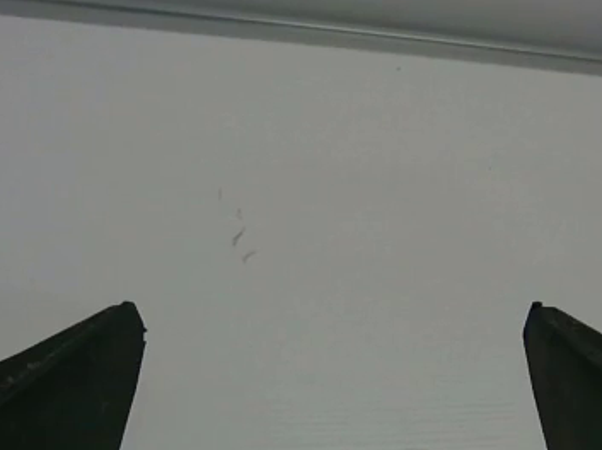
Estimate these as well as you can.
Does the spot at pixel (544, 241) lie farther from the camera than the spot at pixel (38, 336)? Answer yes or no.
Yes.

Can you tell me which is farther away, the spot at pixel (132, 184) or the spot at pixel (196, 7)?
the spot at pixel (196, 7)

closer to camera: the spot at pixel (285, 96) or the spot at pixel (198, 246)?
It looks like the spot at pixel (198, 246) is nearer.

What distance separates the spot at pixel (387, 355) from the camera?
I'd estimate 18.3 in.

